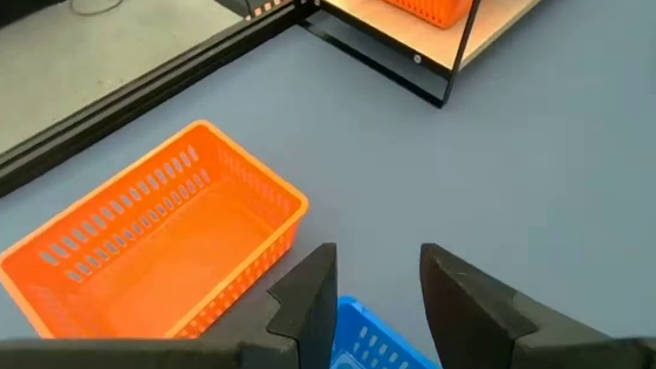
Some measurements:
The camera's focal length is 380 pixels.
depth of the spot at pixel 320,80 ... 15.5 in
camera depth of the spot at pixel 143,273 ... 10.9 in
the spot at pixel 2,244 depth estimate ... 11.7 in
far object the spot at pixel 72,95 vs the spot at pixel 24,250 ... the spot at pixel 72,95
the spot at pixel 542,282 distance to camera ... 10.5 in
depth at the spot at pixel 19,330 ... 10.2 in
